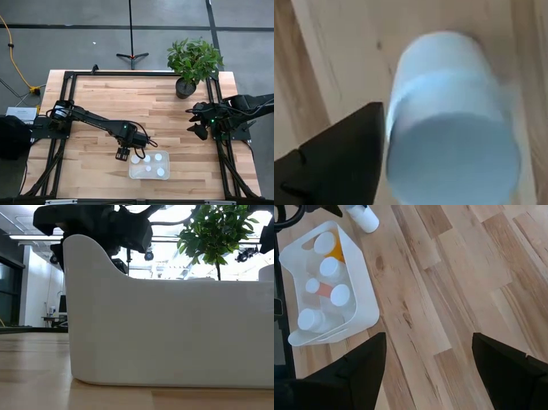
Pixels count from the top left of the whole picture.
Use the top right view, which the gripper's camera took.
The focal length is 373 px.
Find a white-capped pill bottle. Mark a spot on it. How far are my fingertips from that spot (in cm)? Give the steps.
Where the fingertips would meet: pixel (475, 125), depth ≈ 11.0 cm
White-capped pill bottle: pixel (450, 132), depth ≈ 9.3 cm
Ahead = object depth - fingertip depth = 9.3 - 11.0 = -1.7 cm
Right of the fingertips ≈ -0.8 cm
Down from the fingertips ≈ -0.1 cm
Distance = √(ahead² + right² + down²) = √((-1.7)² + (-0.8)² + (-0.1)²) = 1.9 cm
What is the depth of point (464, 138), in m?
0.09
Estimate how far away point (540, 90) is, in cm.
16.6
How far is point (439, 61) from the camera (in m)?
0.12
